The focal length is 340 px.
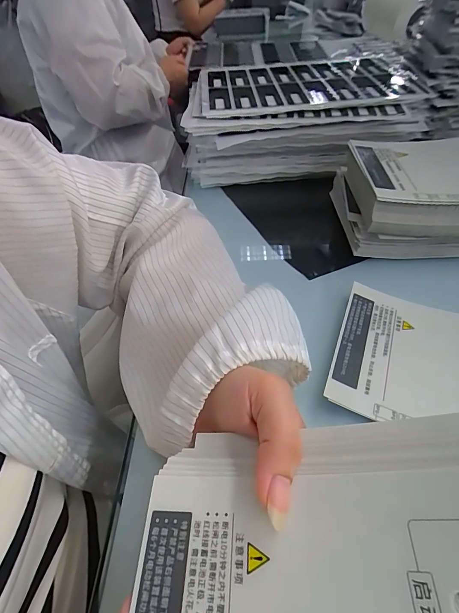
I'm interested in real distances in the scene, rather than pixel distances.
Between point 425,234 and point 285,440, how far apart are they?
27.4cm

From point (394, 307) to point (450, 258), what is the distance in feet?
0.355

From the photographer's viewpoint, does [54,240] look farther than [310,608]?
Yes

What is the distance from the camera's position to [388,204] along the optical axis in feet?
1.027

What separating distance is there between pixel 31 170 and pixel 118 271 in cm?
11.1

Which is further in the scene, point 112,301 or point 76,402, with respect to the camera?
point 112,301

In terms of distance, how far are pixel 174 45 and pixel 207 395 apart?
1209 millimetres

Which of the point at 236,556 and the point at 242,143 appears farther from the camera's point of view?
the point at 242,143

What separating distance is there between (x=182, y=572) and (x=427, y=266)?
352mm

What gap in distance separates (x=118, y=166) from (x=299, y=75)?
33.2 cm

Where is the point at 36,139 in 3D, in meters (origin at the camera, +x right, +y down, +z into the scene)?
(-0.136, -0.117, 0.239)

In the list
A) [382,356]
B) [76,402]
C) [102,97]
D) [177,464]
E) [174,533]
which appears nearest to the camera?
[174,533]

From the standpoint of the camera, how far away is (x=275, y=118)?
414 millimetres

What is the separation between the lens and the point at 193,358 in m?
0.204

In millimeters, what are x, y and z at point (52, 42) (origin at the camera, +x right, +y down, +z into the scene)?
(-361, -538, 694)

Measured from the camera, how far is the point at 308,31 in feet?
3.812

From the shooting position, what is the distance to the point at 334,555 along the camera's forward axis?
13.8 cm

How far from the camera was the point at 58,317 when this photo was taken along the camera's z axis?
297 mm

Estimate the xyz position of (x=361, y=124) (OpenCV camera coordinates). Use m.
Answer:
(0.159, -0.220, 0.413)

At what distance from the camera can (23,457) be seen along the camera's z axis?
220 mm

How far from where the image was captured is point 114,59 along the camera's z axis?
0.723 metres

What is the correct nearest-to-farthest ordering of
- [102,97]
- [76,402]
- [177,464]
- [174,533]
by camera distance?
[174,533]
[177,464]
[76,402]
[102,97]

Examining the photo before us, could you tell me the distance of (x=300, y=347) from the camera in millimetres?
228
